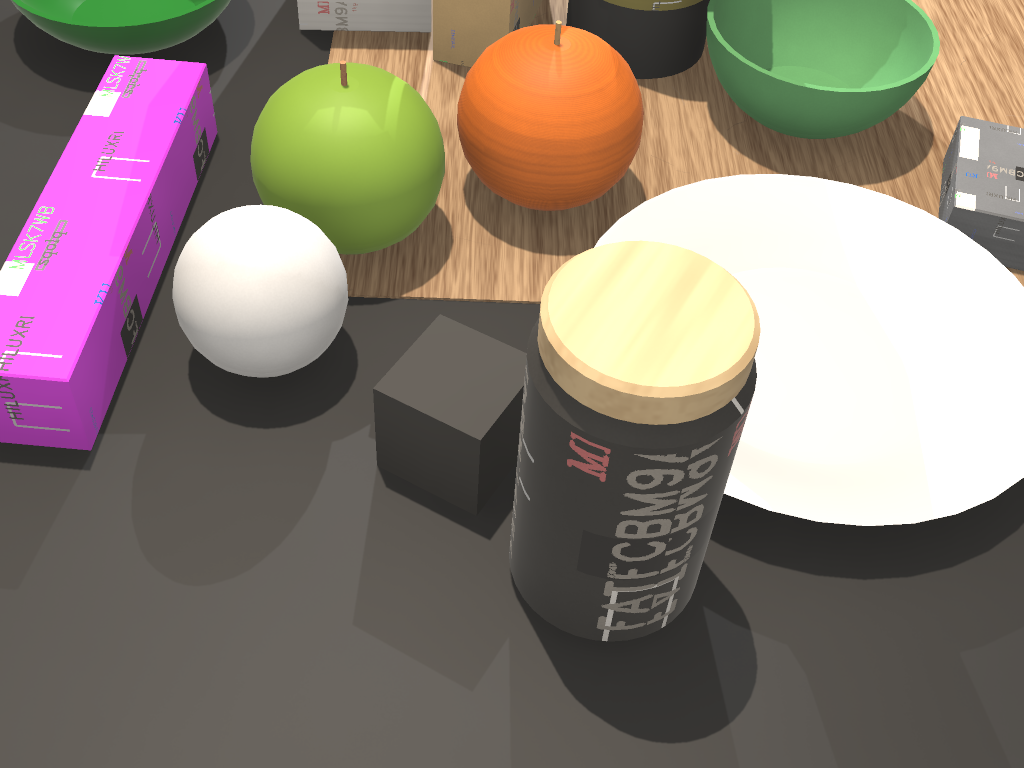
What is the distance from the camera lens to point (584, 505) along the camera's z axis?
352 millimetres

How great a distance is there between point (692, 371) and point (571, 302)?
4.0cm

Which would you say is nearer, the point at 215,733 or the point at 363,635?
the point at 215,733

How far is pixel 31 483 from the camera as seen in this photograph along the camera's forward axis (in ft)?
1.448

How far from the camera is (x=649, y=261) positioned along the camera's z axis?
0.347m

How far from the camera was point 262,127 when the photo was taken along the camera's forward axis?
1.610 ft

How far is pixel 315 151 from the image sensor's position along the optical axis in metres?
0.475

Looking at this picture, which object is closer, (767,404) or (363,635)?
(363,635)

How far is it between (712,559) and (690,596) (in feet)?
0.084

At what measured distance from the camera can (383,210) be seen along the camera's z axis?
1.601 feet

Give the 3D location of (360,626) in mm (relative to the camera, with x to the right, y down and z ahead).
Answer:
(-51, 82, 409)

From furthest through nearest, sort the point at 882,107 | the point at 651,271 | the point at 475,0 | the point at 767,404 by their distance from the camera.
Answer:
the point at 475,0, the point at 882,107, the point at 767,404, the point at 651,271

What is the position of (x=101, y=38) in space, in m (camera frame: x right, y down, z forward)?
(-0.200, -0.168, 0.586)

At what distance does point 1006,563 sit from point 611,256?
20.5cm

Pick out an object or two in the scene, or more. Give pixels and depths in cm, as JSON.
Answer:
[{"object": "bowl", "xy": [820, 58], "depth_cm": 63.7}, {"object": "jar", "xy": [628, 434], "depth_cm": 32.7}]

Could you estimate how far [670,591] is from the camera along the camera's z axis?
0.390 meters

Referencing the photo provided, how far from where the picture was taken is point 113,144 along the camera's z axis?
1.680 feet

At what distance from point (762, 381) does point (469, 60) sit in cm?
25.1
